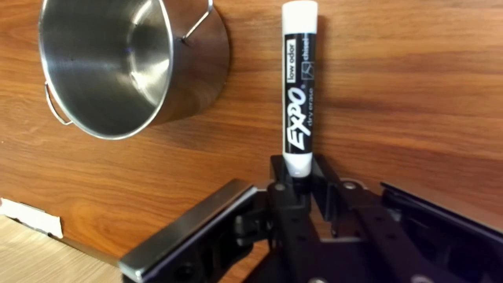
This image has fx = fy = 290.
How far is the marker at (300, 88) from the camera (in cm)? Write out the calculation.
Real size ≈ 1.5 cm
Edges: (283, 88), (313, 88)
Size in the image = 313 - 283 = 30 px
Distance from the camera = focal length · real size / size in the image = 290 · 1.5 / 30 = 14.5 cm
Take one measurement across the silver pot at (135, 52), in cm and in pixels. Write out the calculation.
Real size ≈ 11.2 cm
Edges: (43, 69), (227, 69)
Size in the image = 227 - 43 = 184 px
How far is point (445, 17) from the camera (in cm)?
14.6
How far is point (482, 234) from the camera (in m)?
0.094
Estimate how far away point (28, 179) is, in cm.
33.1
